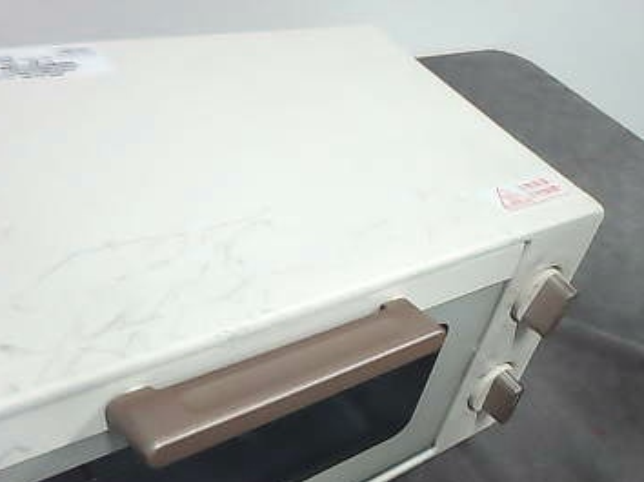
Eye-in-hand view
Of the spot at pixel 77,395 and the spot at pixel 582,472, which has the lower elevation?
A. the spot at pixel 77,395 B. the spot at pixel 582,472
B
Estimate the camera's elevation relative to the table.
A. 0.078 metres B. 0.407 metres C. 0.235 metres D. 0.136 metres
B
